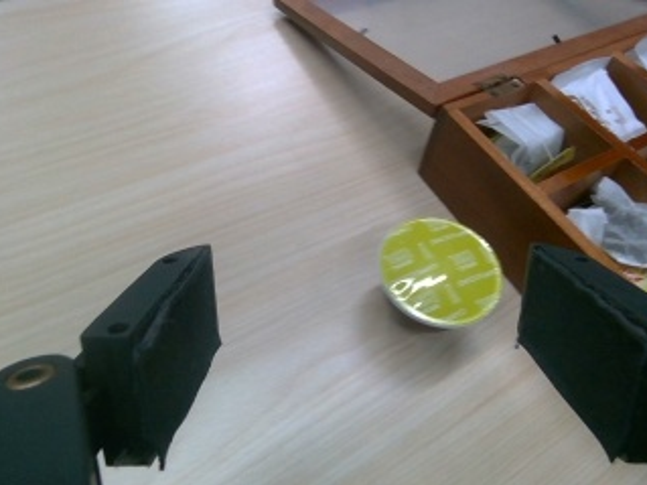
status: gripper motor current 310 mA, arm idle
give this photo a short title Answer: gripper reaching toward a yellow-green capsule
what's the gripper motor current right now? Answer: the gripper motor current is 310 mA.
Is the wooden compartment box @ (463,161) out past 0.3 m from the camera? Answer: Nope.
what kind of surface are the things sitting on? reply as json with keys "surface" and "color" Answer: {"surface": "wood-grain tabletop", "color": "light beige"}
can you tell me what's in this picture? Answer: a dark two-fingered gripper is over a pale wood-grain table with a small yellow-green foil-topped pod next to an open wooden box holding packets in its compartments.
